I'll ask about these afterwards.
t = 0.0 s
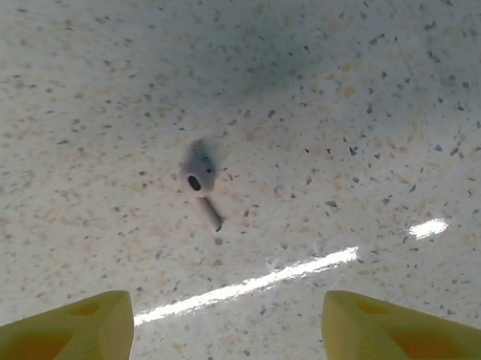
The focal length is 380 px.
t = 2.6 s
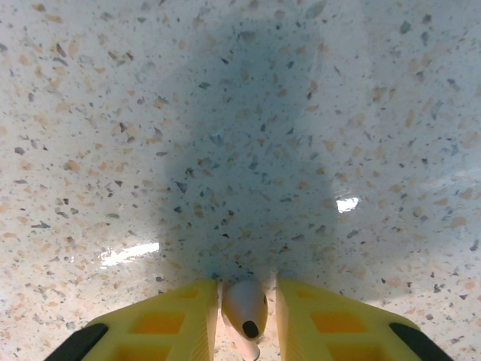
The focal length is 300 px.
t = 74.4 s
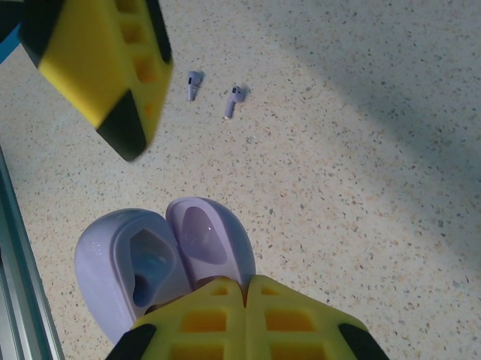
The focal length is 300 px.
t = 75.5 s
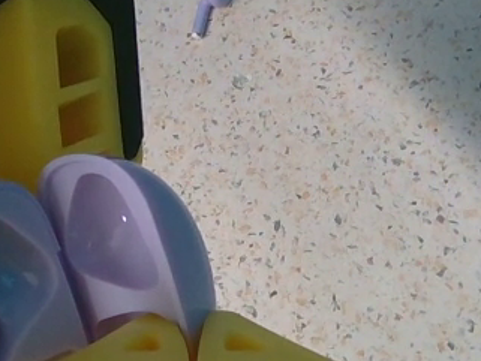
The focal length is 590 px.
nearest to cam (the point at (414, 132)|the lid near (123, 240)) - the lid near (123, 240)
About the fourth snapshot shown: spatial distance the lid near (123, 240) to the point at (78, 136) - 3.0 cm
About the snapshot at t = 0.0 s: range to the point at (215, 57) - 14.3 cm
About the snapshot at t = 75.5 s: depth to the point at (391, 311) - 24.6 cm
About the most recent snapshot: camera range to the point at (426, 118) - 25.8 cm
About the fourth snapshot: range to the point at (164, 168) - 28.7 cm
